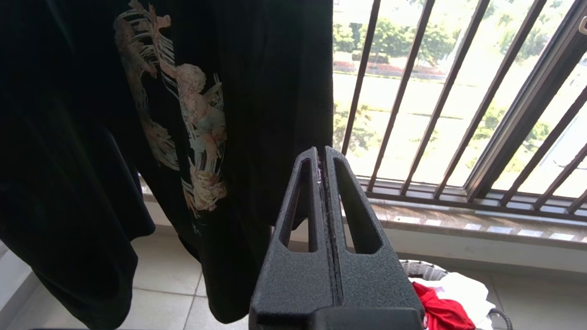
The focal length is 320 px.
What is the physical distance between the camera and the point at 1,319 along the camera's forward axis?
1085mm

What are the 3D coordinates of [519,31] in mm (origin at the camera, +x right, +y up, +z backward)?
(586, 348, -831)

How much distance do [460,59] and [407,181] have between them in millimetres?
466

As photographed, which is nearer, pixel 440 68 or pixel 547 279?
pixel 440 68

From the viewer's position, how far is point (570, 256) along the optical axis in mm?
1239

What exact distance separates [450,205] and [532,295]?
0.55 metres

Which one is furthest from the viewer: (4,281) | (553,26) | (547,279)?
(547,279)

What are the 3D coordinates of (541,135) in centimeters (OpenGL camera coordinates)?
(82.1, 9.8, -105.2)

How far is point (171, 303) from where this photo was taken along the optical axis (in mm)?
1199

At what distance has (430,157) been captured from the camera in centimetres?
115.6

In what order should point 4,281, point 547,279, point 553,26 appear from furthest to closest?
1. point 547,279
2. point 4,281
3. point 553,26

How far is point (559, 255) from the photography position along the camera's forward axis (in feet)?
4.07

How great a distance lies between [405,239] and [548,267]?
626mm

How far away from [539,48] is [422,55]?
12.33 inches

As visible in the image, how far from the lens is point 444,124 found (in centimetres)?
105.3

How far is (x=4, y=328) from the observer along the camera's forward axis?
3.597 ft

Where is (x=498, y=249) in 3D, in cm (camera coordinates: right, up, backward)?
(81.4, -33.8, -125.7)

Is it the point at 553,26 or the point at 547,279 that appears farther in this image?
the point at 547,279

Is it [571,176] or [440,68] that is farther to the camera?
[571,176]

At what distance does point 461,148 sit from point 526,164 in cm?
27.0

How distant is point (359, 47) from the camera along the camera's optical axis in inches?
35.25

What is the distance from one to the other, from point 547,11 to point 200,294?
4.619ft

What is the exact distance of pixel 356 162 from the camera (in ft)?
3.92
